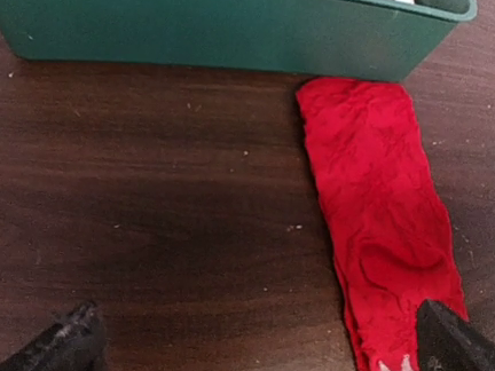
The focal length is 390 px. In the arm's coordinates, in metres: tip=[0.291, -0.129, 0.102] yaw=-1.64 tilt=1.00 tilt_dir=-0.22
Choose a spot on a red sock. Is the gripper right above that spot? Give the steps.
Red sock: pixel (386, 215)
Where the gripper would land: (221, 331)
Gap right in the picture ≈ 0.092 m
Gap up in the picture ≈ 0.062 m
Picture right, in the arm's axes = (cos(yaw), sin(yaw)) = (cos(-1.64), sin(-1.64)) = (-0.069, -0.998)
Picture up, in the arm's axes = (-sin(yaw), cos(yaw)) = (0.998, -0.069)
Move = gap right · picture right + gap up · picture up = 0.092 · (-0.069, -0.998) + 0.062 · (0.998, -0.069) = (0.056, -0.096) m
Goal = tip + move = (0.291, -0.129) + (0.056, -0.096) = (0.347, -0.225) m
Length of the move = √(0.056² + (-0.096)²) = 0.111 m
Lined up (within 0.02 m)? 0.111 ≥ 0.02, so no
